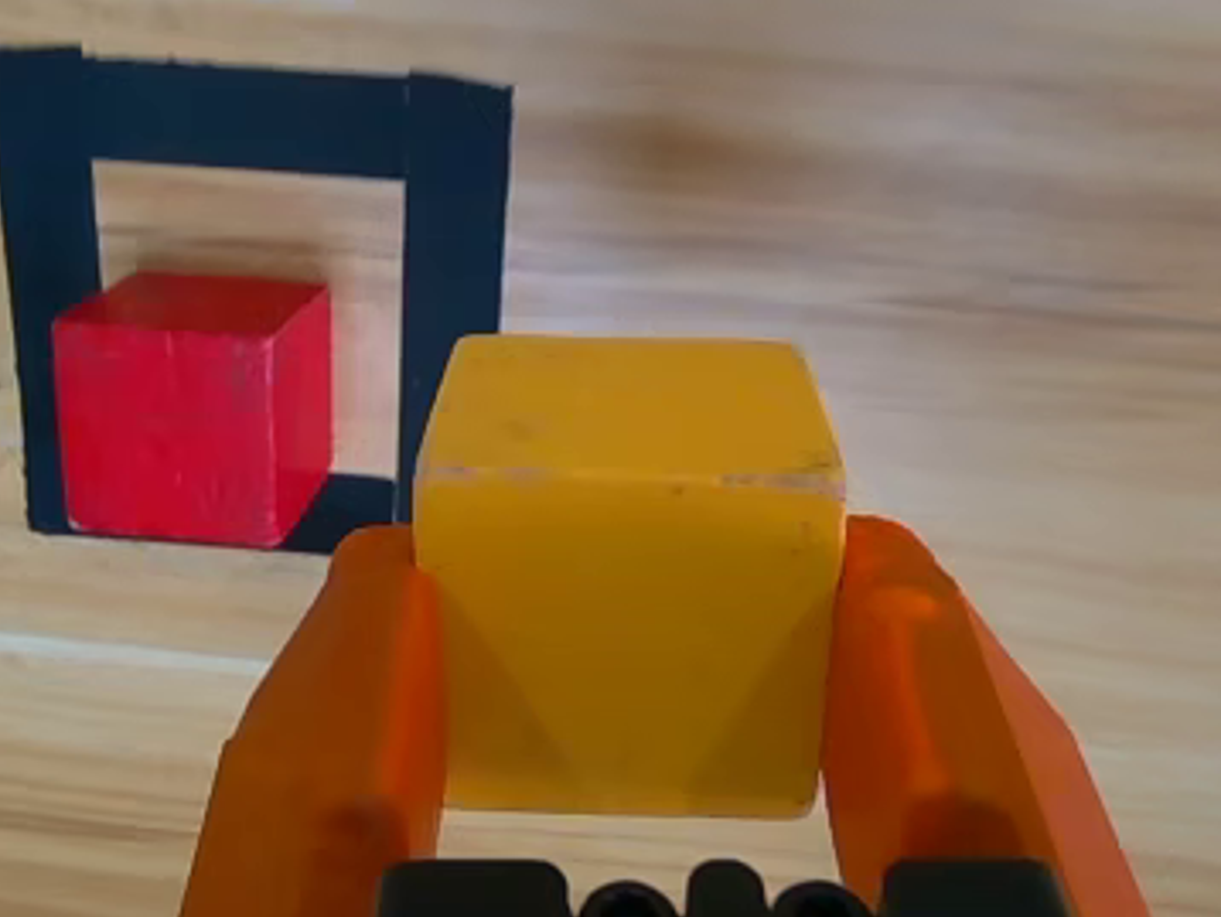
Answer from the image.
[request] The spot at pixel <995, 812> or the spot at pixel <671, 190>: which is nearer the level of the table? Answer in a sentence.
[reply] Of the spot at pixel <995, 812> and the spot at pixel <671, 190>, the spot at pixel <671, 190> is lower.
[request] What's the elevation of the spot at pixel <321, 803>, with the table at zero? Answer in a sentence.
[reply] Relative to the table, the height of the spot at pixel <321, 803> is 17.6 cm.
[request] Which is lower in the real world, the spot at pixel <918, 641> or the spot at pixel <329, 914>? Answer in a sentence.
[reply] The one that's lower is the spot at pixel <918, 641>.
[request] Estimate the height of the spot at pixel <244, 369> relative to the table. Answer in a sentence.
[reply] Relative to the table, the height of the spot at pixel <244, 369> is 4.1 cm.
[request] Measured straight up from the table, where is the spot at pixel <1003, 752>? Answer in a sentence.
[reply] Measured up from the table, the spot at pixel <1003, 752> is at 16.7 cm.
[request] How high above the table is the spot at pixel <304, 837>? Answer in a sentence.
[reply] The spot at pixel <304, 837> is 17.9 cm above the table.
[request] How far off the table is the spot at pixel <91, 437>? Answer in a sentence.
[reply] Relative to the table, the height of the spot at pixel <91, 437> is 4.0 cm.
